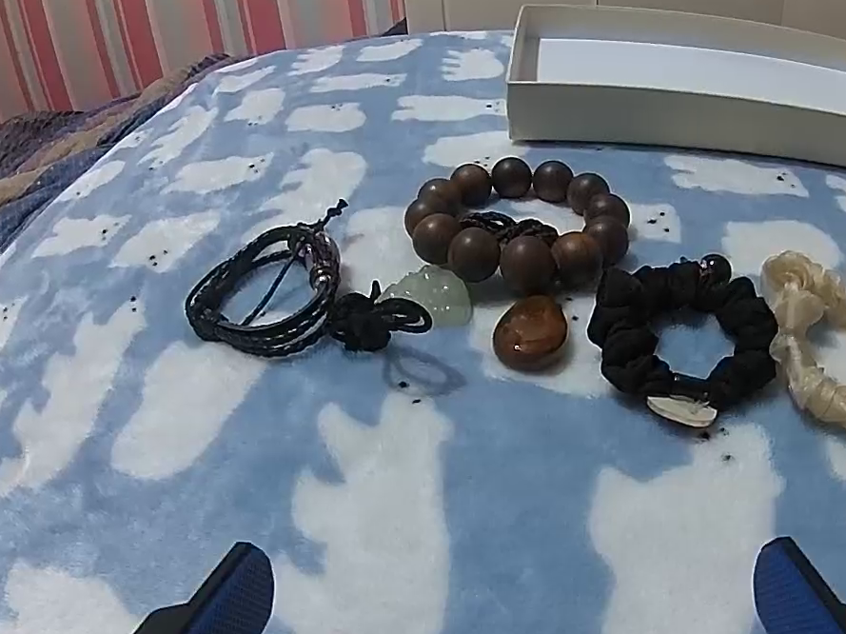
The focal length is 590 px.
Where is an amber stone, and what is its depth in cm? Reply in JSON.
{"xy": [527, 339], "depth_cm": 18.7}
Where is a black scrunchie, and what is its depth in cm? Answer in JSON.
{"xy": [685, 339], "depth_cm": 19.7}
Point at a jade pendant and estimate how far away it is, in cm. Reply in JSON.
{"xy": [426, 295], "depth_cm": 20.9}
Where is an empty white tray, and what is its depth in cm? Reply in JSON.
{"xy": [737, 132], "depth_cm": 28.8}
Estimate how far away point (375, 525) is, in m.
0.151
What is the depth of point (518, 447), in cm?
16.8
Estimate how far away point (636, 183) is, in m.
0.274
